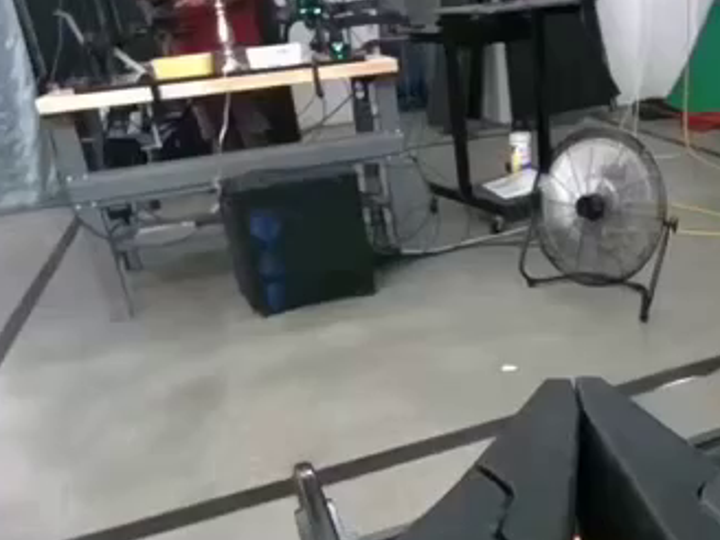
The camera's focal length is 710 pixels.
1. distance from camera to point x=547, y=194?
Depth: 7.7 feet.
2. Can you tell how far point x=718, y=216 is from the camera?
It's roughly 9.4 feet from the lens.
3. the depth at point x=165, y=317?
9.2 feet, roughly.
4. How far from the camera would you say point x=435, y=5 is?
The camera is 10.4 feet from point x=435, y=5.
